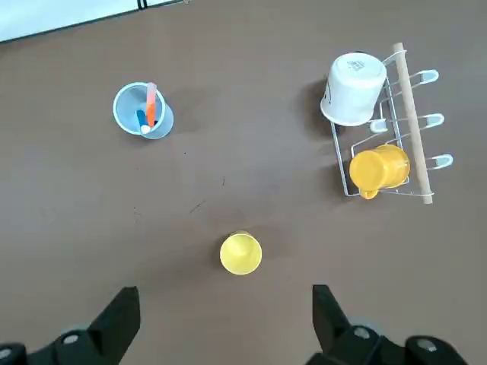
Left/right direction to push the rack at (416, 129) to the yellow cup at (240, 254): left.
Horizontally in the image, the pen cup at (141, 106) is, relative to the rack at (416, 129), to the left.
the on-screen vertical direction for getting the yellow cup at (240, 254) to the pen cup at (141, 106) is up
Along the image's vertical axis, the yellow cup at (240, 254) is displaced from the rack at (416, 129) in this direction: down.
